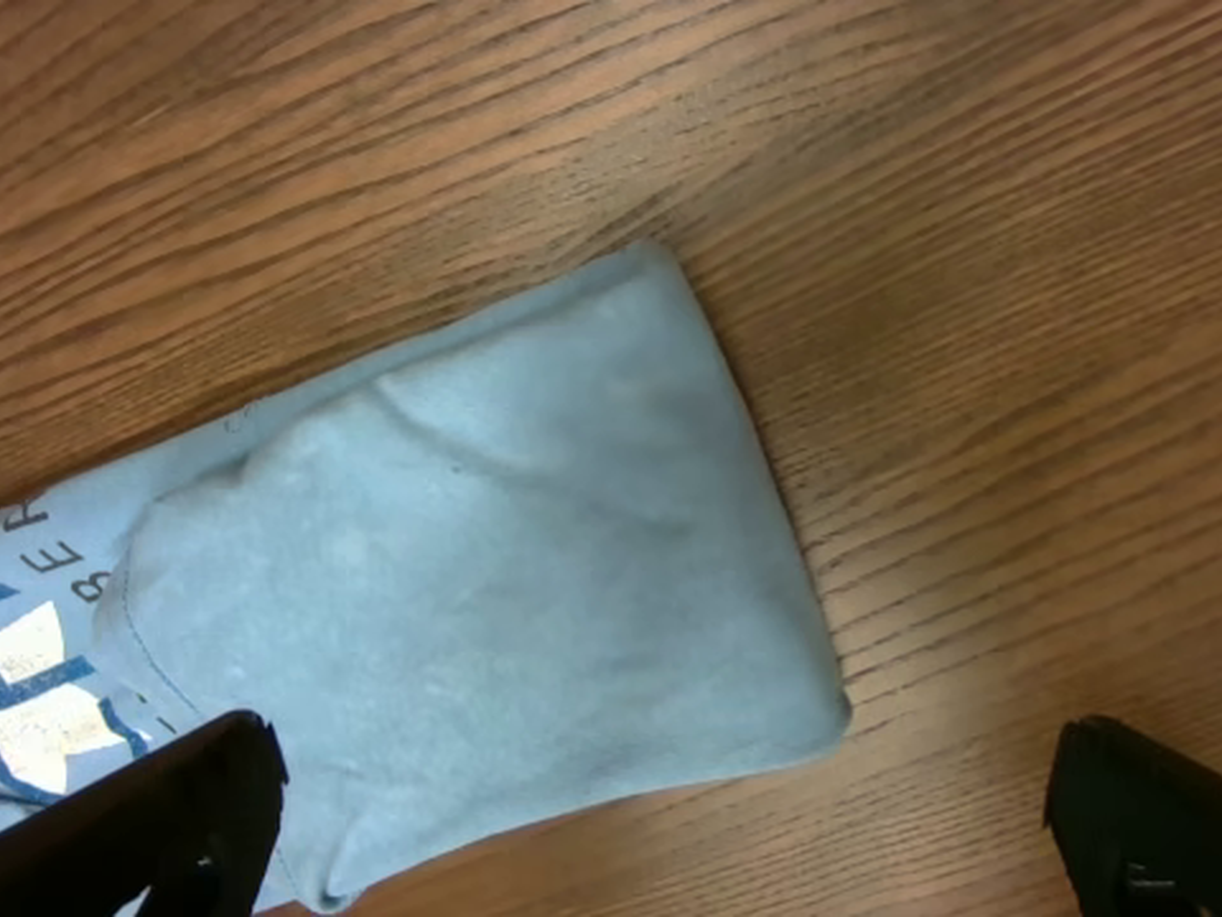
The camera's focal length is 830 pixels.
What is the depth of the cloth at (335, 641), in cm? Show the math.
True span ≈ 13.7 cm
Endpoints: (241, 410), (424, 856)
Span in pixels = sqrt((424 - 241)^2 + (856 - 410)^2) = 482 px
Depth = focal length * true span / span in pixels = 830 * 13.7 / 482 = 23.6 cm
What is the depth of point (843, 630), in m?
0.253
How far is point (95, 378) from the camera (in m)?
0.242
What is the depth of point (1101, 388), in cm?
22.7
